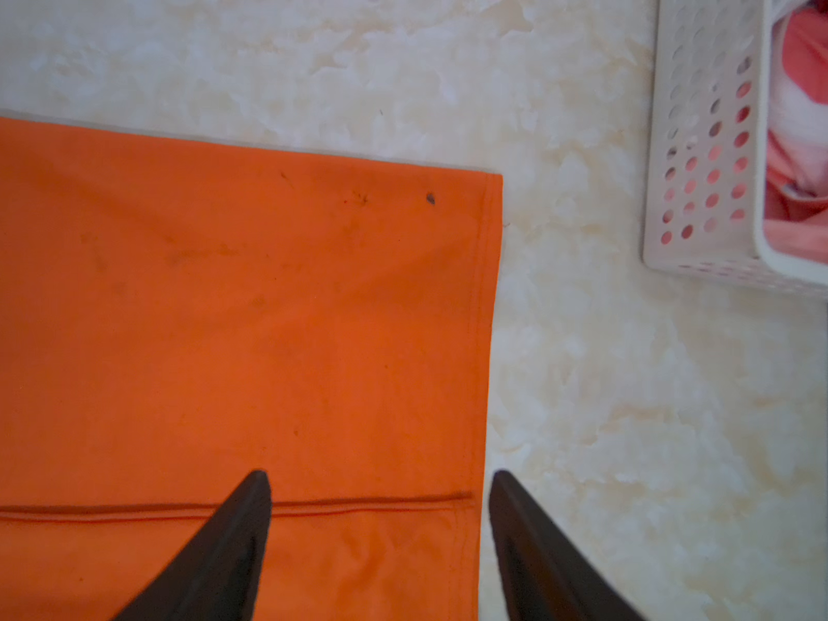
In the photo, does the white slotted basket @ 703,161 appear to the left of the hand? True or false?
False
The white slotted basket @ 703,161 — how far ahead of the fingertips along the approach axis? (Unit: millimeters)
174 millimeters
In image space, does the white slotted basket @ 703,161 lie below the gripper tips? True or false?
False
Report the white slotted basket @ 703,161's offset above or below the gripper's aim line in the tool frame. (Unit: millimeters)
Up by 63 millimeters
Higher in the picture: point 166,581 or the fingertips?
The fingertips
